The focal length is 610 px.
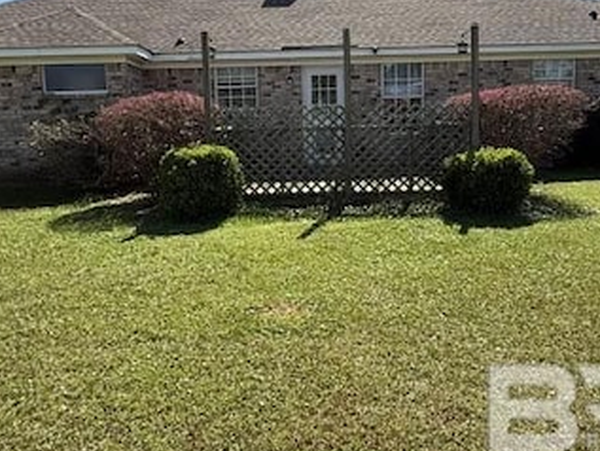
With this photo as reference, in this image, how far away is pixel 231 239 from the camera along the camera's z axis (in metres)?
7.40

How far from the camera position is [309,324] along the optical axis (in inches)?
185

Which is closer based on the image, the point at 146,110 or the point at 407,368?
the point at 407,368

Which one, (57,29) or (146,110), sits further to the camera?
(57,29)

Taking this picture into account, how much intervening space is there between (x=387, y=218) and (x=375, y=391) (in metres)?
5.00

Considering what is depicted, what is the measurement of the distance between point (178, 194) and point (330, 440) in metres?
5.73

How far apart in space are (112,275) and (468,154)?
208 inches

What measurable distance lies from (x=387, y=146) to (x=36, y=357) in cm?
663

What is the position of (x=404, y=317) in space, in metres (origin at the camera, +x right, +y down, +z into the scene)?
(0.81, 0.71, 4.85)

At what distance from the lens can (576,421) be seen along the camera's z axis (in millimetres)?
3413

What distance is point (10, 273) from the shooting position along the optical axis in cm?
620

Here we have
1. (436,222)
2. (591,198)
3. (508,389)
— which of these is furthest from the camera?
(591,198)

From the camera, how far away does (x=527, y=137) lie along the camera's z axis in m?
10.2

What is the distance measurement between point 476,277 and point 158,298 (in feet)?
9.63

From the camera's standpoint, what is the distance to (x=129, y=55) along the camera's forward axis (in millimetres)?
11873

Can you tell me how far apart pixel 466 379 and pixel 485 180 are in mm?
5024

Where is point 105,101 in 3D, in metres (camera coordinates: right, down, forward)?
(-3.94, -2.51, 11.94)

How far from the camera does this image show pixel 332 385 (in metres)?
3.77

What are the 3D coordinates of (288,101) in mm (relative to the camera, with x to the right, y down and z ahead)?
(-271, -2880, 13783)

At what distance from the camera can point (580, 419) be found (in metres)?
3.43

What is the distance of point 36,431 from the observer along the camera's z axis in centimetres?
331

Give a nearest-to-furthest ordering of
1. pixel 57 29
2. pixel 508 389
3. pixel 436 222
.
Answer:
pixel 508 389 < pixel 436 222 < pixel 57 29

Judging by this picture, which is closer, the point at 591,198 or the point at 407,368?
the point at 407,368
